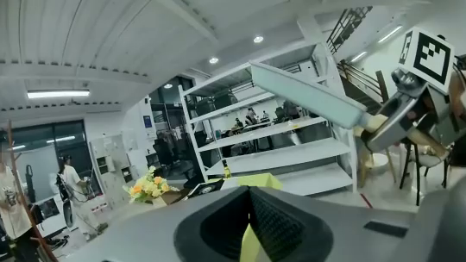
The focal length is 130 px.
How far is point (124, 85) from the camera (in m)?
2.508
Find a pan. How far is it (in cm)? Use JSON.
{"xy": [306, 93], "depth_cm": 16.1}
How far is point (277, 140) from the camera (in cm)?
480.5
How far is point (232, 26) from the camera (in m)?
1.974
